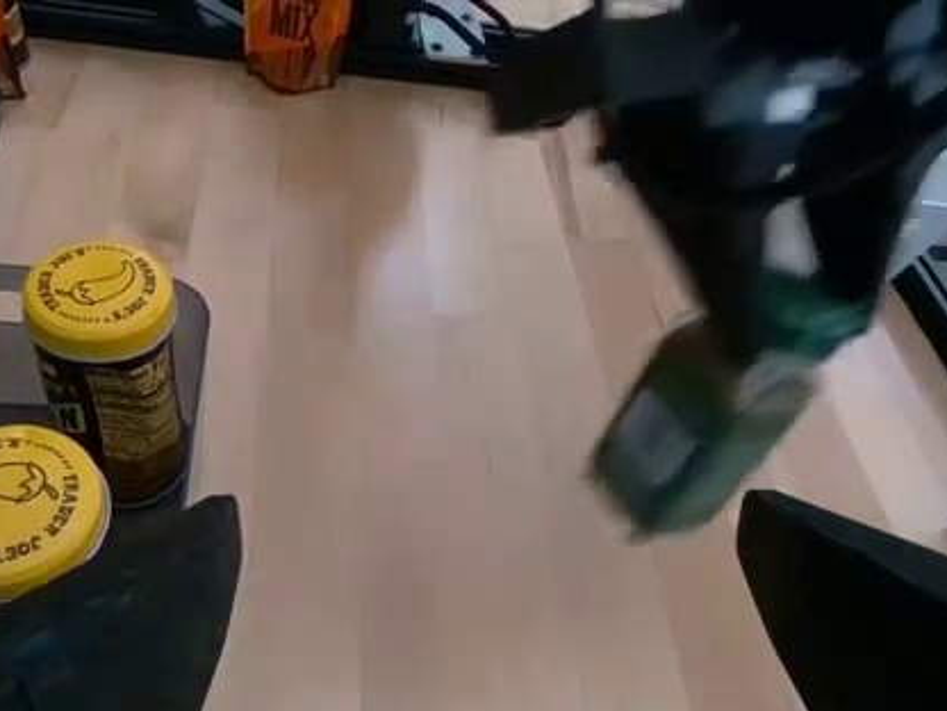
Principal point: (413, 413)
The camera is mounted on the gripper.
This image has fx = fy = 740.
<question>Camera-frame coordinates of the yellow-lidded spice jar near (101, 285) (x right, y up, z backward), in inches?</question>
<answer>(-4.1, 1.6, -9.7)</answer>
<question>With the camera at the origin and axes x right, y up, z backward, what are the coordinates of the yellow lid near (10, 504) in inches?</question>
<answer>(-4.2, -1.0, -7.7)</answer>
